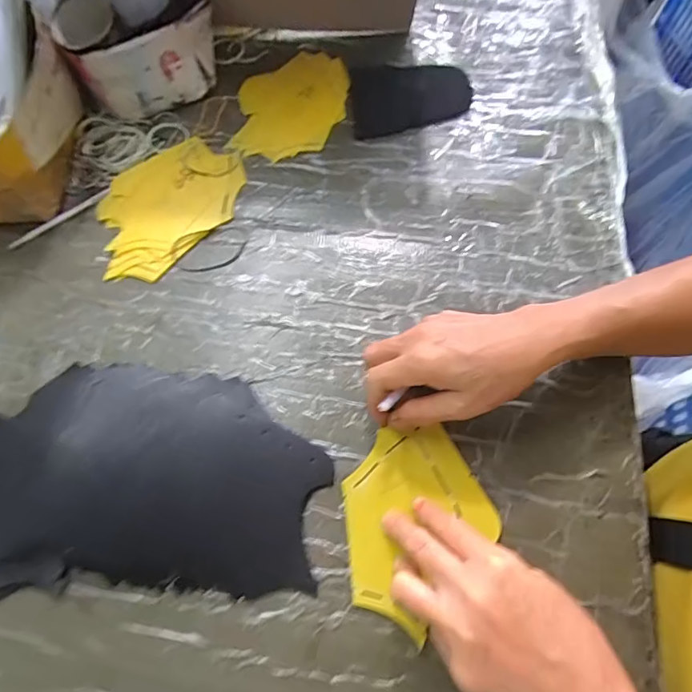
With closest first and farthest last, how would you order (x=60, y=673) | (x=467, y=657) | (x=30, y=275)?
1. (x=467, y=657)
2. (x=60, y=673)
3. (x=30, y=275)

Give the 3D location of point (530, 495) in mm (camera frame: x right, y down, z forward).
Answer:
(131, 106, 326)

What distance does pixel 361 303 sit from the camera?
0.396m

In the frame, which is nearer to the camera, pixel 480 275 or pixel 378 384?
pixel 378 384

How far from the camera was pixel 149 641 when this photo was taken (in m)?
0.308

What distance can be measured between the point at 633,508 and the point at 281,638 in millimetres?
255

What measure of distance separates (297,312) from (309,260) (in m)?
0.052

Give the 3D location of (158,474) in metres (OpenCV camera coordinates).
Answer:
(-0.134, 0.092, 0.327)

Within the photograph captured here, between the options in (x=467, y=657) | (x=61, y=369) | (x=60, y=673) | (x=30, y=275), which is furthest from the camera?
(x=30, y=275)

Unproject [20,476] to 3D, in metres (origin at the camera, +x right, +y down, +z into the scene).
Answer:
(-0.241, 0.096, 0.338)

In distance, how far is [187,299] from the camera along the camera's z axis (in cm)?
41.0

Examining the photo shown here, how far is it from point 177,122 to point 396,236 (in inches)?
10.53

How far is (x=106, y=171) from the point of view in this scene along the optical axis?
46.0 centimetres

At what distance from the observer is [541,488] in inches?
12.87

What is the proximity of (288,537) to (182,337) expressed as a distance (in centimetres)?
18.9

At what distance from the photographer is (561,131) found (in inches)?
17.63

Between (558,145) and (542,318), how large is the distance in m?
0.236

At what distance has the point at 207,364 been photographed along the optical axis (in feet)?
1.253

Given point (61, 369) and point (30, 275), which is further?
point (30, 275)

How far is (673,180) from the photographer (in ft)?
2.498

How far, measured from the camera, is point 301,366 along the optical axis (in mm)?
379

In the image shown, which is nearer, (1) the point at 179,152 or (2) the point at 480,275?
(2) the point at 480,275

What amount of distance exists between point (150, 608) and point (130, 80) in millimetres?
477
